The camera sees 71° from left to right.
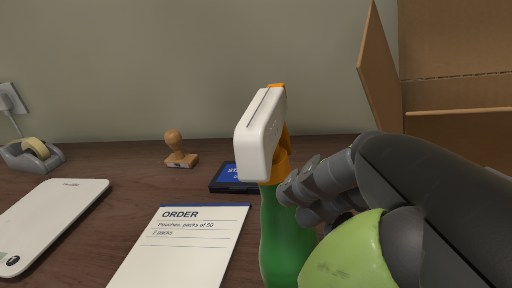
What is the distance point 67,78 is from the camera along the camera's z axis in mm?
798

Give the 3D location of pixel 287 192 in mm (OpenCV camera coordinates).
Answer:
(16, 25, 186)

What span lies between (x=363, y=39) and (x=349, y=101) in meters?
0.338

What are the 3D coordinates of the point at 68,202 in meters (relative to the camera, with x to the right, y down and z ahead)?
(-0.324, 0.101, 0.622)

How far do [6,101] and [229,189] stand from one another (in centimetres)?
66.0

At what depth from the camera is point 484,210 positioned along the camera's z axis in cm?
7.0

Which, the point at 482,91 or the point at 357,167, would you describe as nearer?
the point at 357,167

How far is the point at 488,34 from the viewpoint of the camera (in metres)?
0.432

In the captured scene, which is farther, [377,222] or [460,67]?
[460,67]

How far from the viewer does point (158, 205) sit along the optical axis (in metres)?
0.589

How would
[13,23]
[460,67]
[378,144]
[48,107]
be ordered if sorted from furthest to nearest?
1. [48,107]
2. [13,23]
3. [460,67]
4. [378,144]

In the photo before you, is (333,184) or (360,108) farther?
(360,108)

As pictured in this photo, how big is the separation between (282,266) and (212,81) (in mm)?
452

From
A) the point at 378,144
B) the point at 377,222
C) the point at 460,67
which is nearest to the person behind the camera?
the point at 377,222

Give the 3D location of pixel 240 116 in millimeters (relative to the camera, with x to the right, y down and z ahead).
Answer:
(-31, -54, 713)

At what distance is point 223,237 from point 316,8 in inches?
14.65

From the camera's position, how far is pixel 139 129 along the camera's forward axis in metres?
0.815

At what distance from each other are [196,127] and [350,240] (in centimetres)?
69.3

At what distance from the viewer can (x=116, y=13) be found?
0.673 meters

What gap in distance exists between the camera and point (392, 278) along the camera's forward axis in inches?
3.13

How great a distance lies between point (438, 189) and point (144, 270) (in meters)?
0.445

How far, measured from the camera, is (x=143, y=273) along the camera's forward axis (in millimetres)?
454

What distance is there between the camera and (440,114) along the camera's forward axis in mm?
186
